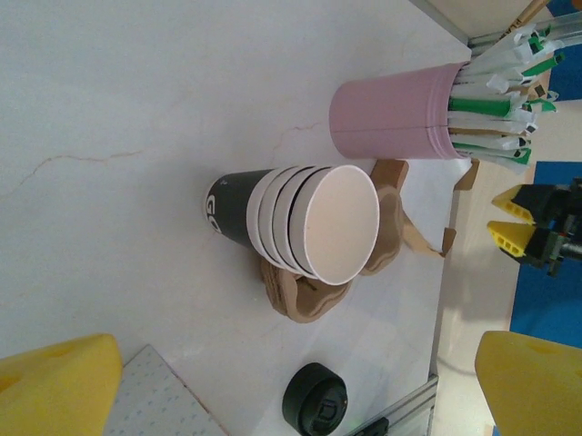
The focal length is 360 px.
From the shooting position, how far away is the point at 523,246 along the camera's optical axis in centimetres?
46.9

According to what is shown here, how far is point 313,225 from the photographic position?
0.799 feet

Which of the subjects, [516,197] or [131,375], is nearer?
[131,375]

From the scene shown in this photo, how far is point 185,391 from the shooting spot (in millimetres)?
275

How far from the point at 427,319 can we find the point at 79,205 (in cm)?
67.5

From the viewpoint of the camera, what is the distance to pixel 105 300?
0.307 meters

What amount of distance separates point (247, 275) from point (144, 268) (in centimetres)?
11.9

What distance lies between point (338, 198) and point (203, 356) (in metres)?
0.241

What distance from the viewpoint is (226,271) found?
0.387 m

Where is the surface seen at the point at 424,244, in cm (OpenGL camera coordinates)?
(21.8, -4.5, -58.6)

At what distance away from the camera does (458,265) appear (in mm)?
785

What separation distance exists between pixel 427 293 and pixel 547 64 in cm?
47.7

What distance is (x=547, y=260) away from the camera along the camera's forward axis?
0.443 metres

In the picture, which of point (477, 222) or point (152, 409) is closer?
point (152, 409)

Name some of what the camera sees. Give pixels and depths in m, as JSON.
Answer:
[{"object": "loose black lid", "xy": [315, 400], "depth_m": 0.455}]

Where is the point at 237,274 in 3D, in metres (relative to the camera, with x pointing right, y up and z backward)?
(-0.060, -0.064, -0.397)

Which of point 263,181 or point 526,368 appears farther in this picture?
point 263,181

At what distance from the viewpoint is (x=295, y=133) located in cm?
42.7
